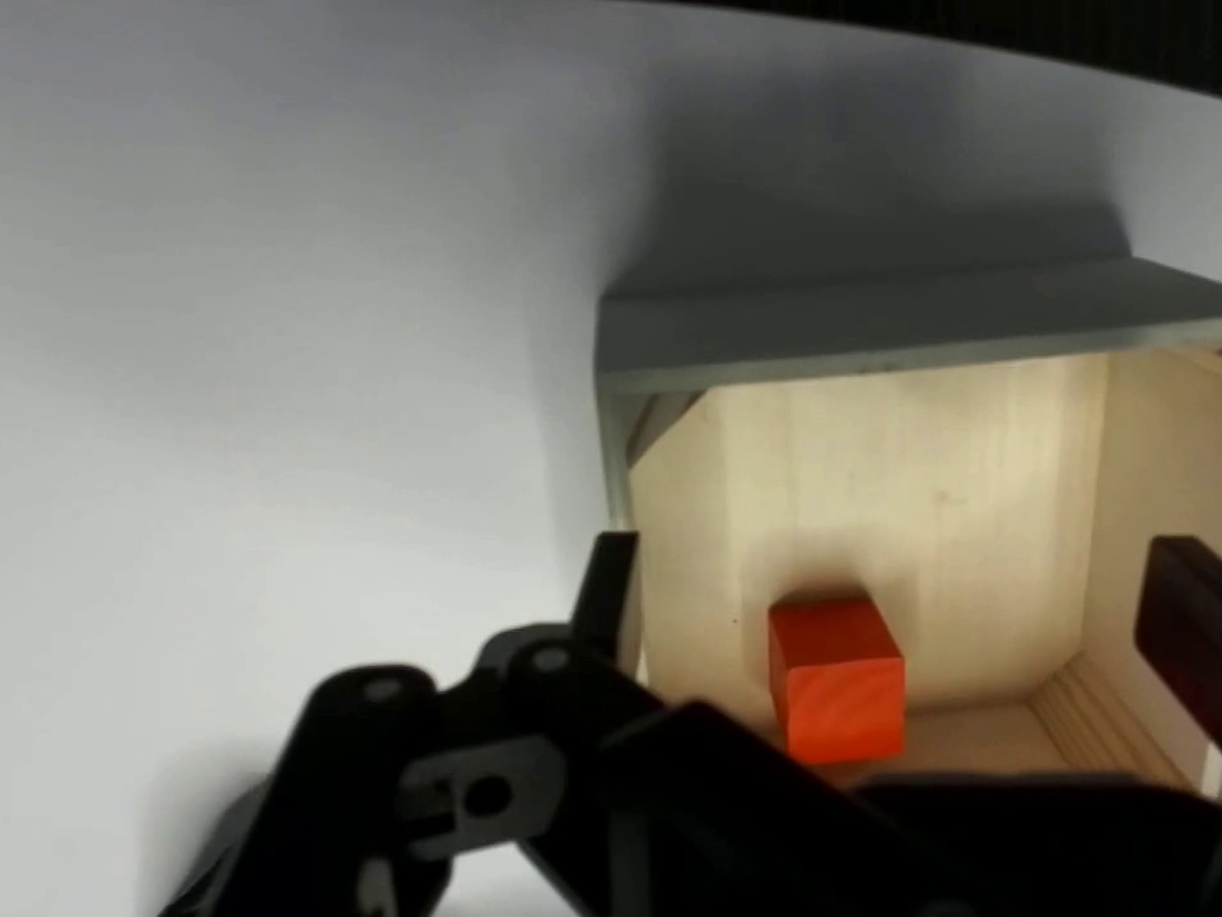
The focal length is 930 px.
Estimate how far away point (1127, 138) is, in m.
0.217
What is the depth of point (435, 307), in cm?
21.4
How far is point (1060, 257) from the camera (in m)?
0.227
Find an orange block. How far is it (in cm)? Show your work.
Pixel: (844, 702)
Opposite edges: (827, 596), (848, 763)
Span in pixels = √((848 - 827)² + (763 - 596)²) = 168 px
Physical span ≈ 4.3 cm
Depth = focal length × physical span / span in pixels = 930 × 4.3 / 168 = 23.8 cm
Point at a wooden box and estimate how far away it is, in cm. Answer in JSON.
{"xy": [946, 320], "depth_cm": 18.4}
